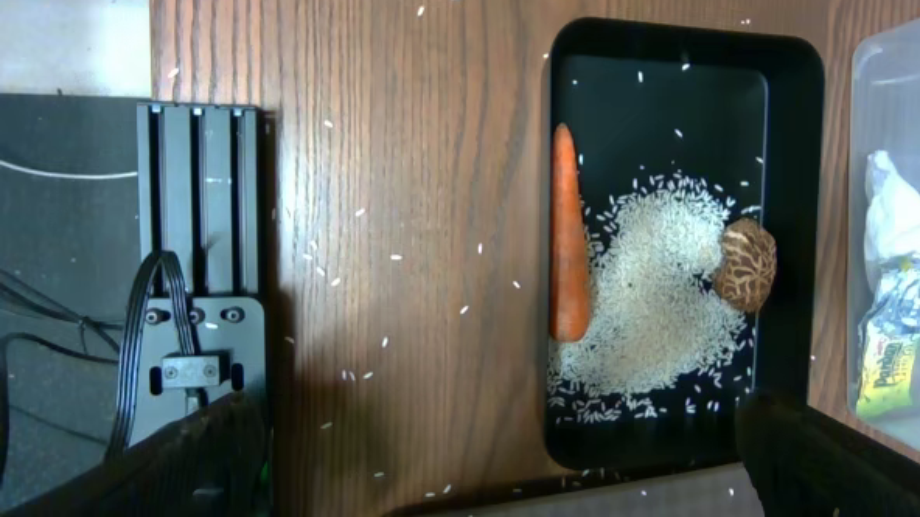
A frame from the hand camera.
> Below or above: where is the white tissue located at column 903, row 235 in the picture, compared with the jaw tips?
Above.
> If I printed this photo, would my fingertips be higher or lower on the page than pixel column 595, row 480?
Higher.
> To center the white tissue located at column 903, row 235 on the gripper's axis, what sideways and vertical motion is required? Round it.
11 inches right, 3 inches down.
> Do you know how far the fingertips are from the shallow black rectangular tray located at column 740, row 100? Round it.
13 inches.
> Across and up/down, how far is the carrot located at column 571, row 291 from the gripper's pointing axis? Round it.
2 inches right, 4 inches down.
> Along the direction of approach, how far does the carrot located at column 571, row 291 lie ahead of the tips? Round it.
8 inches.
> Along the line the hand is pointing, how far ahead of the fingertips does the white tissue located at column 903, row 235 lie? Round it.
10 inches.
